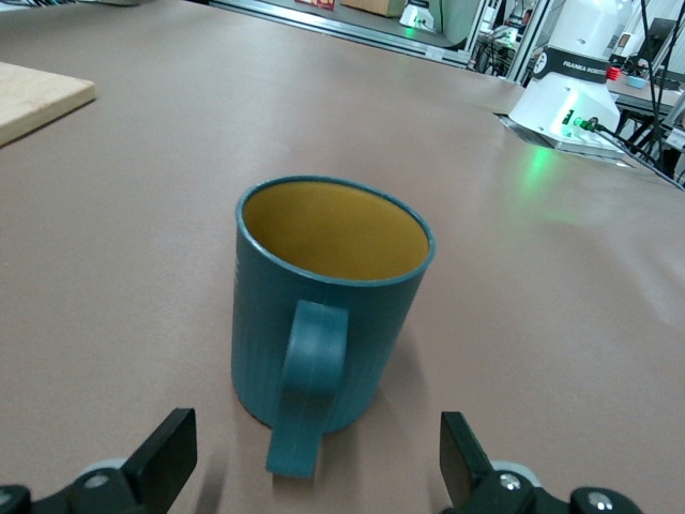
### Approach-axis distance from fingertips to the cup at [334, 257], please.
60mm.

